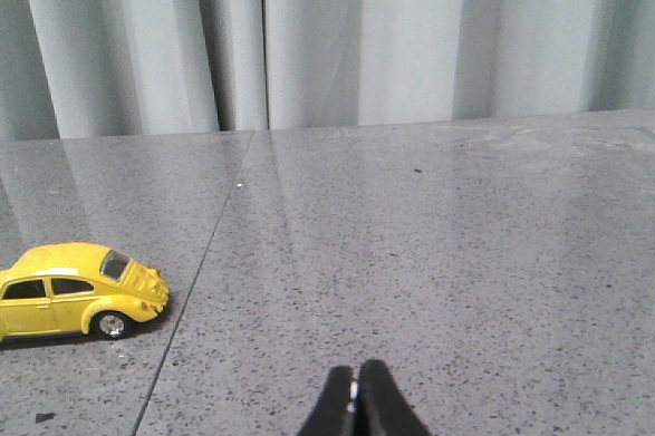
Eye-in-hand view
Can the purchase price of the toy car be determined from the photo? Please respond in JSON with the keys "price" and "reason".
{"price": null, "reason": "The photo does not show what the toy car cost, so its price cannot be determined."}
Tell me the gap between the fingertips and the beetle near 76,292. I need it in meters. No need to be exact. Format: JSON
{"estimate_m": 0.21}
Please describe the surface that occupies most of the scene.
It is a grey, speckled, stone-like surface with a dark seam running across it.
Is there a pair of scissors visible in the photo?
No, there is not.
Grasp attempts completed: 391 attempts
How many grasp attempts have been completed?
A total of 391 grasp attempts have been completed.
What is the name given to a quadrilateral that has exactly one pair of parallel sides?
A trapezoid, also called a trapezium.
